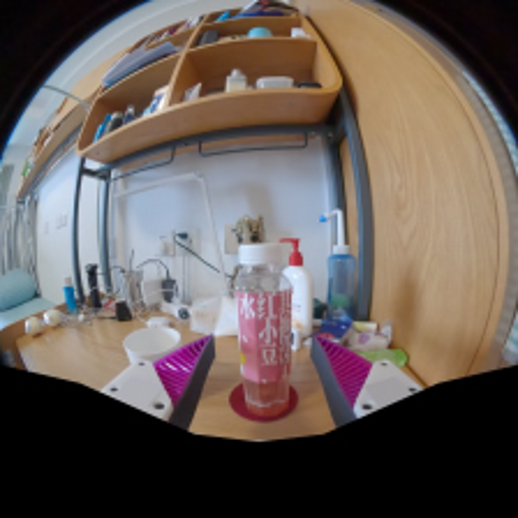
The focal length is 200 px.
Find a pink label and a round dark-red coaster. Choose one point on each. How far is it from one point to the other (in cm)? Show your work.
Pink label: at (264, 320), depth ≈ 16.3 cm
Round dark-red coaster: at (239, 403), depth ≈ 20.4 cm
Difference in the image plane ≈ 13.4 cm
Depth difference = 20.4 - 16.3 = 4.1 cm
Straight-line distance = √(difference in the image plane² + depth difference²) = √(13.4² + 4.1²) = 14.0 cm
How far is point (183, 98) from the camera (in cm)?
37.6
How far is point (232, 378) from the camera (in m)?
0.26
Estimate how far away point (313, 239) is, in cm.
58.6
